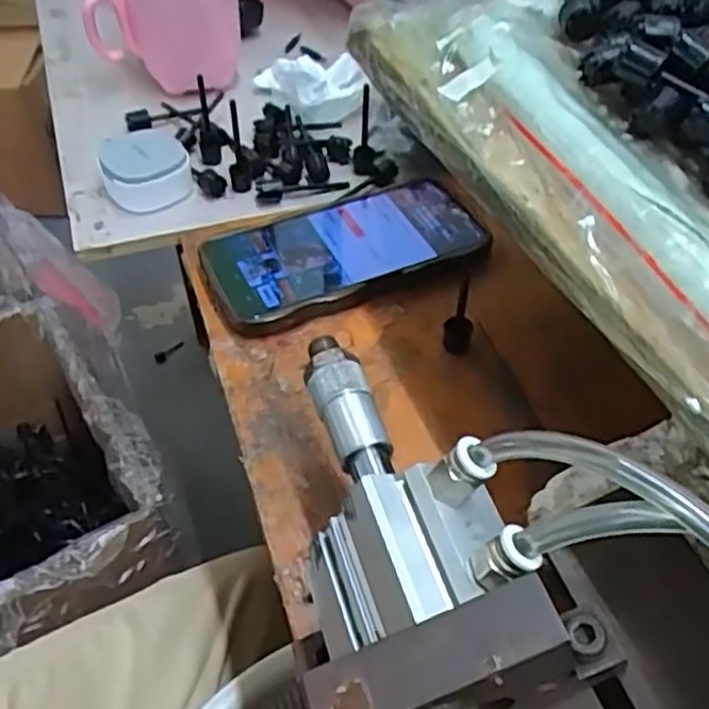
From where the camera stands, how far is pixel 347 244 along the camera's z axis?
43.4cm

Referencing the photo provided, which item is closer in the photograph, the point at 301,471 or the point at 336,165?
the point at 301,471

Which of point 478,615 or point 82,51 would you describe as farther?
point 82,51

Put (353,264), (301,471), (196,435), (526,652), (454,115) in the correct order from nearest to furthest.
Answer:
(526,652) → (454,115) → (301,471) → (353,264) → (196,435)

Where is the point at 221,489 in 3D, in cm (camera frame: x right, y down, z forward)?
(-23.0, 23.4, 125.9)

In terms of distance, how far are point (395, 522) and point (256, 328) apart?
195 mm

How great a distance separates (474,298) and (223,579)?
0.262m

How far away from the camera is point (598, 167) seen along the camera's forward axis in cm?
25.2

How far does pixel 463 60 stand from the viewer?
0.315 meters

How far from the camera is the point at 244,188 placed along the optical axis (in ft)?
1.595

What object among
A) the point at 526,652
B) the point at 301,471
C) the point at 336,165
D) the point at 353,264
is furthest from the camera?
the point at 336,165

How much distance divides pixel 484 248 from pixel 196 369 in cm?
99.8

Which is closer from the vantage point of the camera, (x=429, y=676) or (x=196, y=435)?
(x=429, y=676)

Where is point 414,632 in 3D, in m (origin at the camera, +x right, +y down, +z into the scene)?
(0.016, 0.076, 0.197)

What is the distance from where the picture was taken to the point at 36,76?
1319 millimetres

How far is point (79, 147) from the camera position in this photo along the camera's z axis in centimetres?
50.6

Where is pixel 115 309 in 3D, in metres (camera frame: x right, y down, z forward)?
(-0.315, -0.060, 0.957)

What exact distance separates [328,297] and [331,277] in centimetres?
1.2

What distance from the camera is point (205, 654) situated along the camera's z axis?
0.466 metres

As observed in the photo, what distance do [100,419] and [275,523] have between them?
402 mm

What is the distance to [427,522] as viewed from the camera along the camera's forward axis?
0.235 meters

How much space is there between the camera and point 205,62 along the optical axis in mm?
615

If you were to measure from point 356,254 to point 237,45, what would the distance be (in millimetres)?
272
